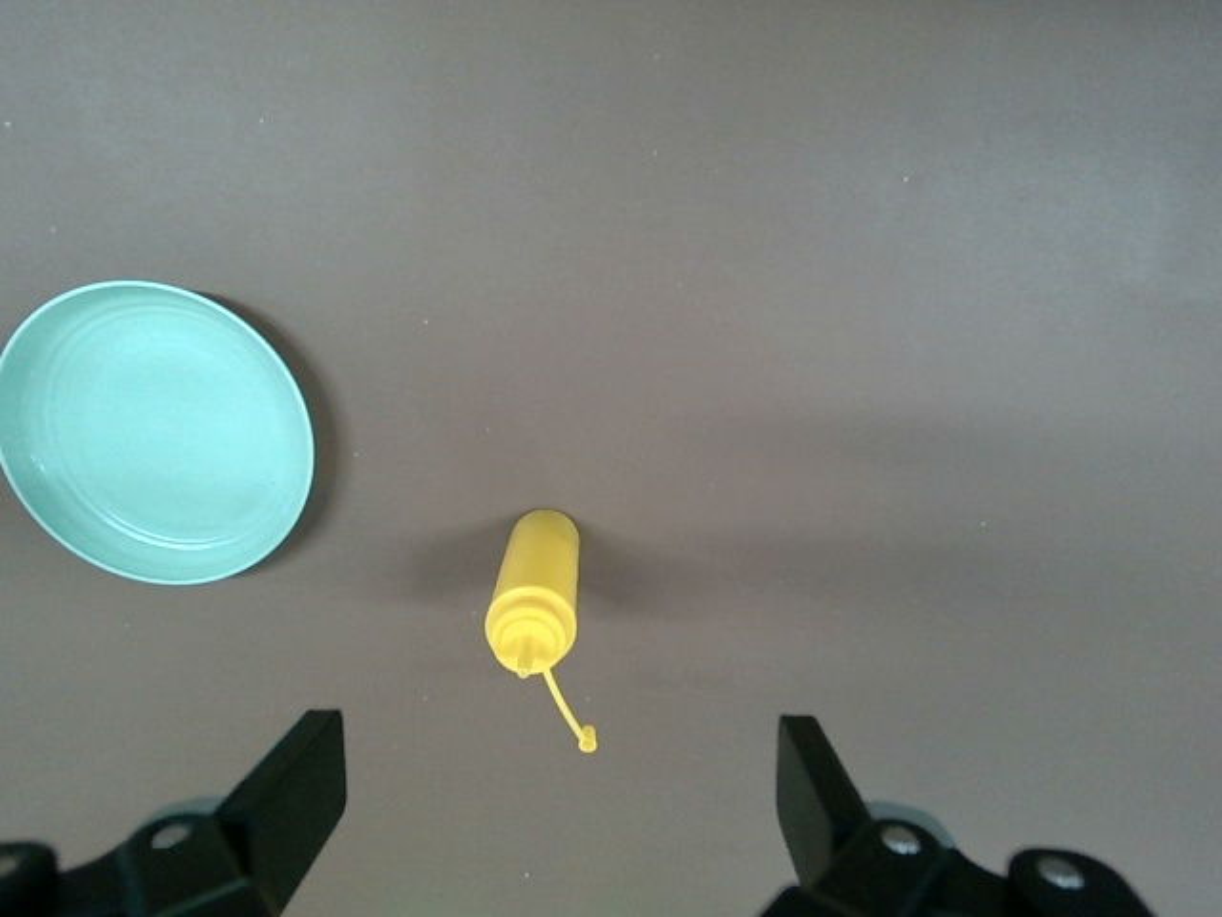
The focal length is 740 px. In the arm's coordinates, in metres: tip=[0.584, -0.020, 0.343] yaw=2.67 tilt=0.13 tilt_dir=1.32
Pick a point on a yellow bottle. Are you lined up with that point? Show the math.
Yellow bottle: at (531, 612)
Where the gripper would land: (578, 428)
Error right in the image ≈ -0.025 m
Error up in the image ≈ -0.065 m
Image right, in the arm's axes = (cos(yaw), sin(yaw)) = (cos(2.67), sin(2.67)) = (-0.891, 0.454)
Image up, in the arm's axes = (-sin(yaw), cos(yaw)) = (-0.454, -0.891)
Move = error right × image right + error up × image up = -0.025 × (-0.891, 0.454) + (-0.065) × (-0.454, -0.891) = (0.052, 0.047) m
Target = tip + move = (0.584, -0.020) + (0.052, 0.047) = (0.636, 0.027) m
Length of the move = √(0.052² + 0.047²) = 0.070 m
Lined up (within 0.02 m)? 0.070 ≥ 0.02, so no
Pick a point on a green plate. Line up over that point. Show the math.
Green plate: at (159, 440)
Where the gripper would land: (578, 428)
Error right in the image ≈ -0.278 m
Error up in the image ≈ 0.000 m
Image right, in the arm's axes = (cos(yaw), sin(yaw)) = (cos(2.67), sin(2.67)) = (-0.891, 0.454)
Image up, in the arm's axes = (-sin(yaw), cos(yaw)) = (-0.454, -0.891)
Move = error right × image right + error up × image up = -0.278 × (-0.891, 0.454) + 0.000 × (-0.454, -0.891) = (0.248, -0.126) m
Target = tip + move = (0.584, -0.020) + (0.248, -0.126) = (0.832, -0.146) m
Length of the move = √(0.248² + (-0.126)²) = 0.278 m
Lined up before moving (within 0.02 m)? 0.278 ≥ 0.02, so no
